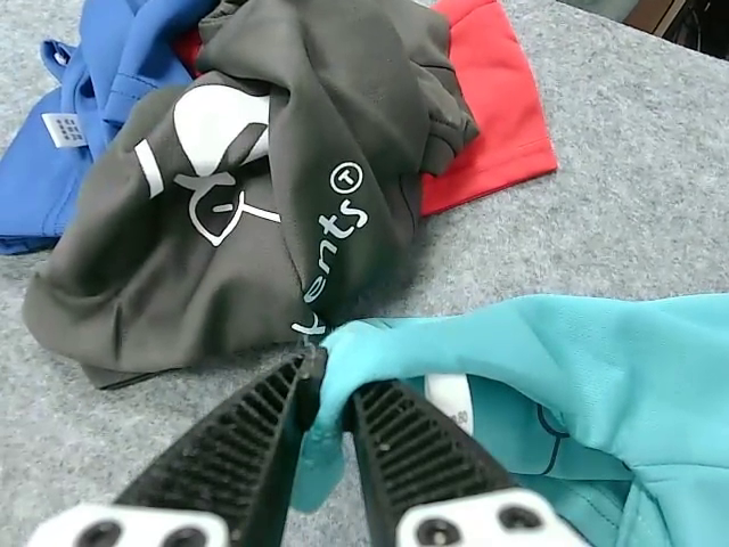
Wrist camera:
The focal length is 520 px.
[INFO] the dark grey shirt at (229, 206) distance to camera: 199 mm.
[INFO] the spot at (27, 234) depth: 218 mm.
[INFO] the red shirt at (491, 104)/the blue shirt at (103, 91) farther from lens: The red shirt.
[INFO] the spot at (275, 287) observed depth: 186 mm.
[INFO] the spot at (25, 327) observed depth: 228 mm.
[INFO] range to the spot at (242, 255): 189 mm.
